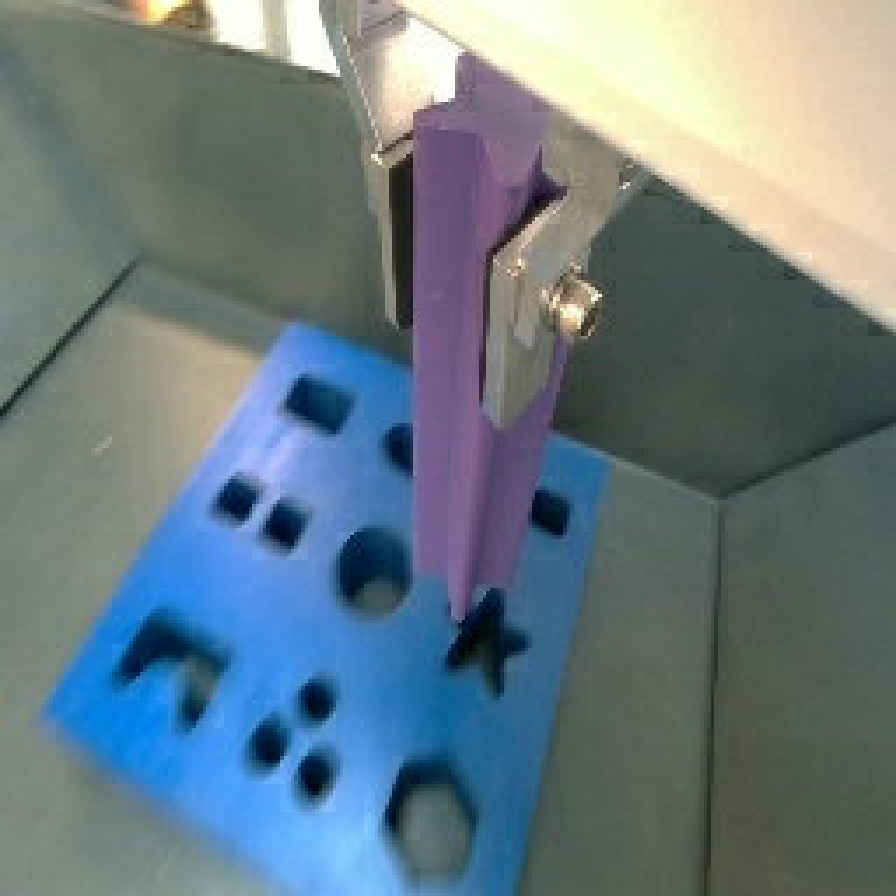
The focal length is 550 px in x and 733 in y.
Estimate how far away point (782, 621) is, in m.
0.30
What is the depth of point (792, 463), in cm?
35.3
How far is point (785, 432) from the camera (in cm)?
34.4
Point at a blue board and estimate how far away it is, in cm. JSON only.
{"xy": [271, 666], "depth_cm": 27.3}
